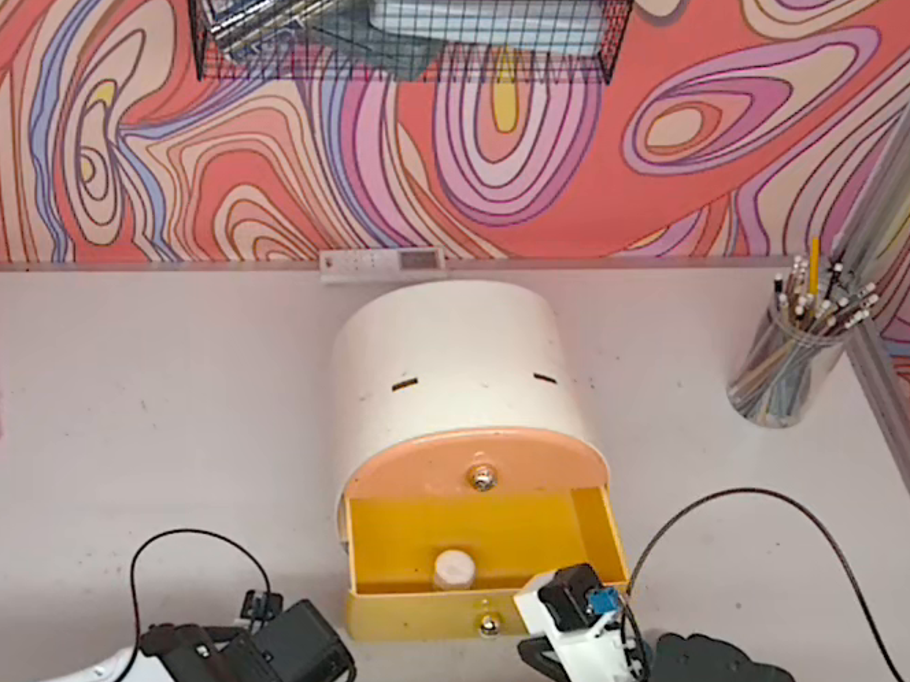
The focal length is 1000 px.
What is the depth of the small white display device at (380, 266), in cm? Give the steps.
Real span ≈ 15.6 cm
Edges: (316, 269), (445, 264)
Span in pixels = √((445 - 316)² + (269 - 264)²) = 129 px
Depth = focal length × real span / span in pixels = 1000 × 15.6 / 129 = 120.9 cm
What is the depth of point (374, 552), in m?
0.893
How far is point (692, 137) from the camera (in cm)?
113.5
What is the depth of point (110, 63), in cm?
105.5
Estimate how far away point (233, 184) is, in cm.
118.1
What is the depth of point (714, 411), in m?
1.098
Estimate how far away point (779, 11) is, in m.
1.023
